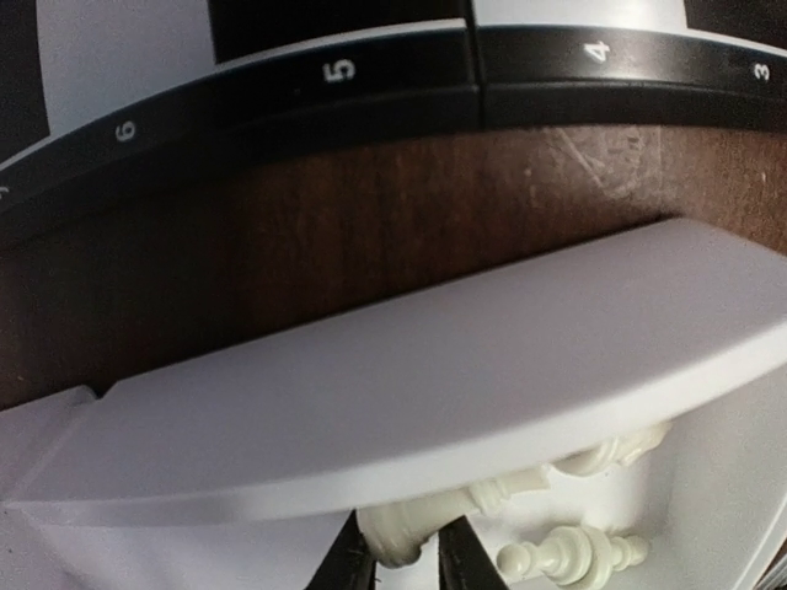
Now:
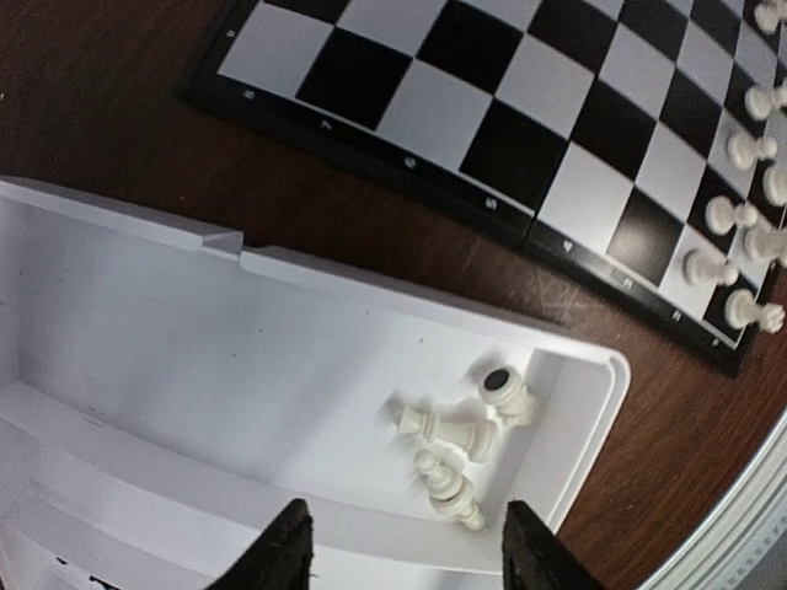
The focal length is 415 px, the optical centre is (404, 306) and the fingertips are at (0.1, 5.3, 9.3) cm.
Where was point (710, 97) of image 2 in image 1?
out of view
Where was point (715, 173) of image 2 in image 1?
out of view
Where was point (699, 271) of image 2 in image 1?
out of view
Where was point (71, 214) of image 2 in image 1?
out of view
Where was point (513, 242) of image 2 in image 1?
[459, 118]
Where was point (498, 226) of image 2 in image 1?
[397, 105]
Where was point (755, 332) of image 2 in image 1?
out of view
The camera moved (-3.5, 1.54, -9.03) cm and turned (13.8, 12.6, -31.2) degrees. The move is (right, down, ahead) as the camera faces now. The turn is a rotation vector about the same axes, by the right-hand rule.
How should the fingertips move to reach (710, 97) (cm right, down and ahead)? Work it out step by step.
Match in image 1: out of view, so can't triangulate
Depth by eye: about 13.5 cm
Right of the camera: about 13.7 cm
Down from the camera: about -9.4 cm
Offset = (right, down, depth) - fingertips = (13.7, -9.4, 13.5) - (0.1, 5.3, 9.3) = (13.6, -14.7, 4.2) cm
Is that point where the fingertips would close? no
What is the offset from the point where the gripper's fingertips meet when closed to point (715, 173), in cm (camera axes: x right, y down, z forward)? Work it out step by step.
Match in image 1: out of view, so can't triangulate
Depth by eye: about 14.2 cm
Right of the camera: about 13.8 cm
Down from the camera: about -5.9 cm
Offset = (right, down, depth) - fingertips = (13.8, -5.9, 14.2) - (0.1, 5.3, 9.3) = (13.7, -11.2, 4.9) cm
Is that point where the fingertips would close? no
